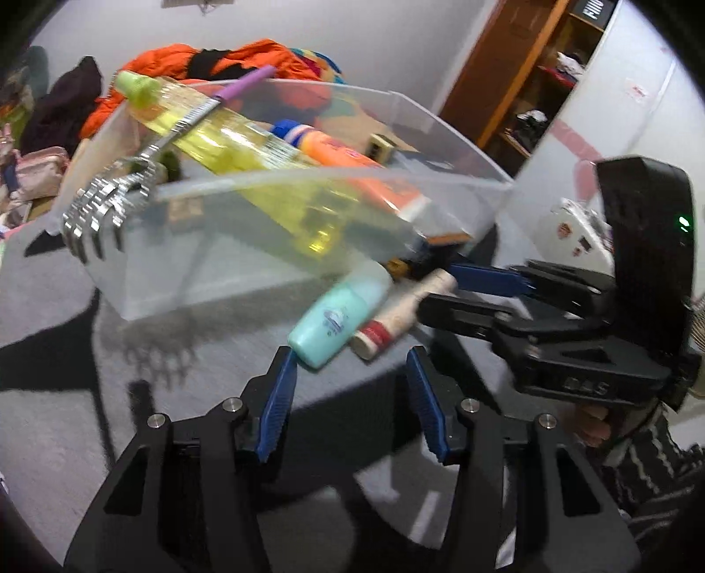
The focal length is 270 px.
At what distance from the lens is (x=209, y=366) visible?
4.26 inches

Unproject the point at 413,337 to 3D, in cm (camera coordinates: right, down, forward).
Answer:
(3.5, 3.1, 15.2)

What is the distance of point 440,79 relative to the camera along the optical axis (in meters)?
1.777

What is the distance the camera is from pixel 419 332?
156 millimetres

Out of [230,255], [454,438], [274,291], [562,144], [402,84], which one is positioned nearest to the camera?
[454,438]

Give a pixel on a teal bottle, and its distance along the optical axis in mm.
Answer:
(334, 322), 126 mm

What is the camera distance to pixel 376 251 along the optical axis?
15.9cm

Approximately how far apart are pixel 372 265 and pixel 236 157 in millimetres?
100

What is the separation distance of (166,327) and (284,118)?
0.621 feet

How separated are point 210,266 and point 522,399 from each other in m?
0.204

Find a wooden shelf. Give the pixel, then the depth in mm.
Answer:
(528, 87), 906 mm

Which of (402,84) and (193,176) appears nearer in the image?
(193,176)

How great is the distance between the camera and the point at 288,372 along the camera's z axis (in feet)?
0.337

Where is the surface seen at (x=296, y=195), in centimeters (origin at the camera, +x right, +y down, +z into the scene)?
(-2.1, -3.3, 9.5)

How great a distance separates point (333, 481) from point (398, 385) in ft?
0.196

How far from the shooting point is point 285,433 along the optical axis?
0.338ft

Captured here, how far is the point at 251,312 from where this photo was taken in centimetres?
13.0

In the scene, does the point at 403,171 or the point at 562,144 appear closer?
the point at 403,171

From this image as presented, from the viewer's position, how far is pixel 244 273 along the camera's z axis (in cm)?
12.1
